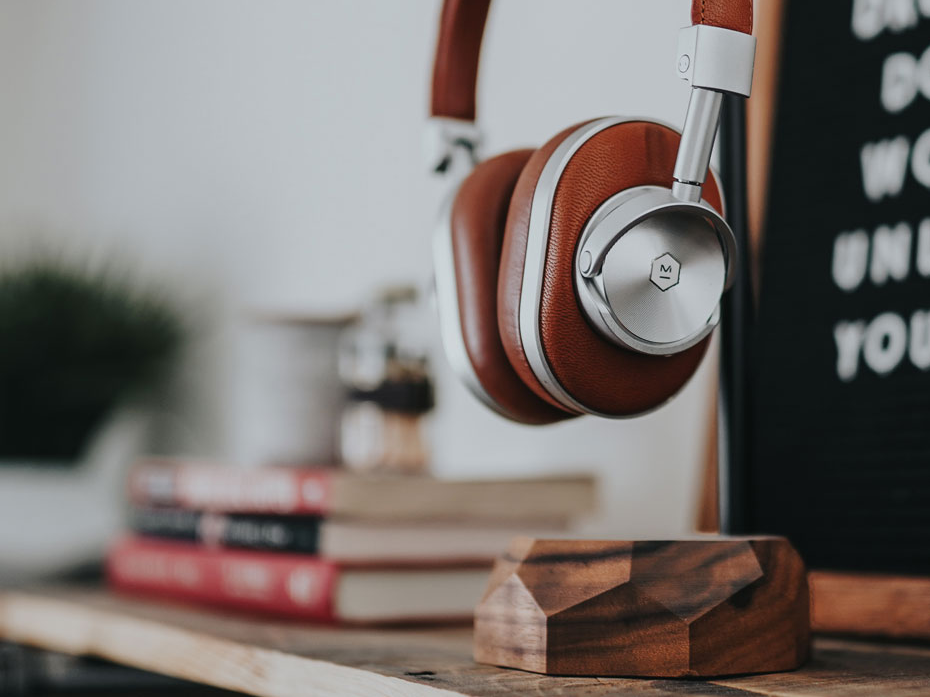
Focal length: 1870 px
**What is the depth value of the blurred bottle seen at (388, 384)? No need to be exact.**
918 millimetres.

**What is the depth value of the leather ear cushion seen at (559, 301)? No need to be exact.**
574 millimetres.

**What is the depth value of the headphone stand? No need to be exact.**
584 millimetres.

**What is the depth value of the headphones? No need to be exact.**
580 millimetres.

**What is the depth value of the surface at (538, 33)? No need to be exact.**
1003 millimetres.

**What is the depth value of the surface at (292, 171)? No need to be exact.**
1190 millimetres.

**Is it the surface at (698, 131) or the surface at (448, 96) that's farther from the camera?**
The surface at (448, 96).

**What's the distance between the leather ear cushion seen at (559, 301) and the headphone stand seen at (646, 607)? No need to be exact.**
100 millimetres.

